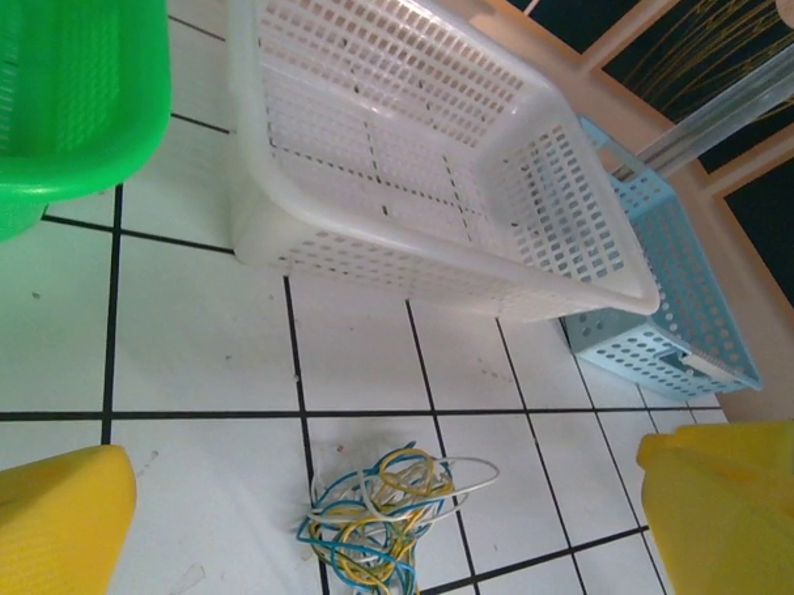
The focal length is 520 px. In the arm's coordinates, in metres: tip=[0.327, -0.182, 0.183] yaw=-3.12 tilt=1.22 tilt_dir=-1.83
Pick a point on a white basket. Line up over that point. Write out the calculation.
White basket: pixel (406, 160)
Going straight down, the gripper lands at: (123, 586)
Error right in the image ≈ 0.142 m
Error up in the image ≈ 0.351 m
Image right, in the arm's axes = (cos(yaw), sin(yaw)) = (cos(-3.12), sin(-3.12)) = (-1.000, -0.022)
Image up, in the arm's axes = (-sin(yaw), cos(yaw)) = (0.022, -1.000)
Move = error right · image right + error up · image up = 0.142 · (-1.000, -0.022) + 0.351 · (0.022, -1.000) = (-0.134, -0.354) m
Goal = tip + move = (0.327, -0.182) + (-0.134, -0.354) = (0.193, -0.536) m
Length of the move = √((-0.134)² + (-0.354)²) = 0.379 m
Lined up already (within 0.02 m)? 0.379 ≥ 0.02, so no
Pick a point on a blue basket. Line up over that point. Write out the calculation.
Blue basket: pixel (686, 352)
Going straight down, the gripper lands at: (123, 586)
Error right in the image ≈ 0.392 m
Error up in the image ≈ 0.202 m
Image right, in the arm's axes = (cos(yaw), sin(yaw)) = (cos(-3.12), sin(-3.12)) = (-1.000, -0.022)
Image up, in the arm's axes = (-sin(yaw), cos(yaw)) = (0.022, -1.000)
Move = error right · image right + error up · image up = 0.392 · (-1.000, -0.022) + 0.202 · (0.022, -1.000) = (-0.388, -0.211) m
Goal = tip + move = (0.327, -0.182) + (-0.388, -0.211) = (-0.061, -0.393) m
Length of the move = √((-0.388)² + (-0.211)²) = 0.442 m
Lined up already (within 0.02 m)? 0.442 ≥ 0.02, so no
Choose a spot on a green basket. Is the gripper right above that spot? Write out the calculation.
Green basket: pixel (66, 51)
Going straight down, the gripper lands at: (123, 586)
Error right in the image ≈ -0.112 m
Error up in the image ≈ 0.243 m
Image right, in the arm's axes = (cos(yaw), sin(yaw)) = (cos(-3.12), sin(-3.12)) = (-1.000, -0.022)
Image up, in the arm's axes = (-sin(yaw), cos(yaw)) = (0.022, -1.000)
Move = error right · image right + error up · image up = -0.112 · (-1.000, -0.022) + 0.243 · (0.022, -1.000) = (0.117, -0.241) m
Goal = tip + move = (0.327, -0.182) + (0.117, -0.241) = (0.444, -0.423) m
Length of the move = √(0.117² + (-0.241)²) = 0.268 m
Lined up (within 0.02 m)? 0.268 ≥ 0.02, so no
